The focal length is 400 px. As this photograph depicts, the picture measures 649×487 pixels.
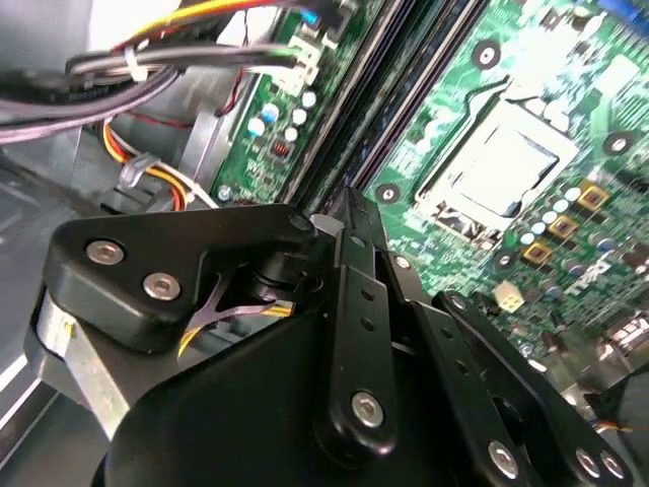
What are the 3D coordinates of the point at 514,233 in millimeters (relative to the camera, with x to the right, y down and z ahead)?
(100, -3, 209)

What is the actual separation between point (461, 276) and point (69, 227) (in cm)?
20.0

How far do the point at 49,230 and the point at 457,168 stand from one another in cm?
17.4

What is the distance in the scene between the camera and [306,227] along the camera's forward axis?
12.0 cm

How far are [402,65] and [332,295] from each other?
0.120 meters

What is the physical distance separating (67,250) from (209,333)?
0.224 m

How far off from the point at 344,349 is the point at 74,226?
57mm

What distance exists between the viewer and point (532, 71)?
0.170m

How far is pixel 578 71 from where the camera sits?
0.168 metres

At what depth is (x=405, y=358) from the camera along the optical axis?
0.094 m

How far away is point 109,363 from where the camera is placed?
6.9 cm

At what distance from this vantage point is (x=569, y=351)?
23.3 cm

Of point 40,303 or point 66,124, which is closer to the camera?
point 40,303

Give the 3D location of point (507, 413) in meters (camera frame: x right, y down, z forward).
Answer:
(0.045, 0.042, 0.097)

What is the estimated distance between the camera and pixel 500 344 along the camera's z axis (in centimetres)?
11.2

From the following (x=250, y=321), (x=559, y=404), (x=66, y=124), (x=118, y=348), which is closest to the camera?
(x=118, y=348)

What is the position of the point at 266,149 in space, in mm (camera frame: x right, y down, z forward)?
(-28, -45, 199)

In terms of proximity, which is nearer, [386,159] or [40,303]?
[40,303]

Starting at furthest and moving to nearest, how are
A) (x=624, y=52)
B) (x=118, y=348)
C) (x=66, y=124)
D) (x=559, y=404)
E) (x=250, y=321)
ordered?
(x=250, y=321), (x=624, y=52), (x=66, y=124), (x=559, y=404), (x=118, y=348)

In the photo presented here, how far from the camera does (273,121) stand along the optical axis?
0.184m

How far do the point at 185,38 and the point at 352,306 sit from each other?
10.4 cm

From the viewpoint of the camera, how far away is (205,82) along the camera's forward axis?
0.201 metres

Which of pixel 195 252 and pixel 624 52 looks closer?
pixel 195 252
